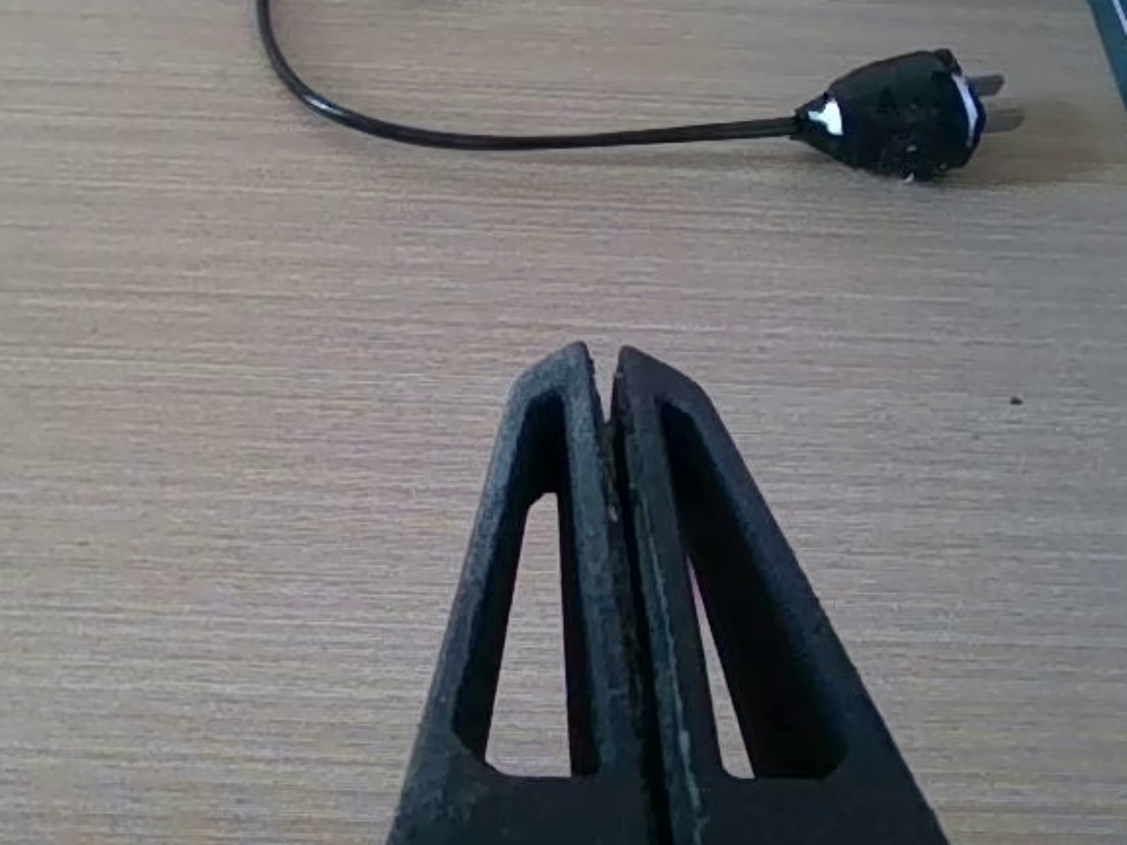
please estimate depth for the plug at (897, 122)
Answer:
Looks like 332 mm.
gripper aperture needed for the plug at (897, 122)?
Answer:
The plug at (897, 122): about 42 mm.
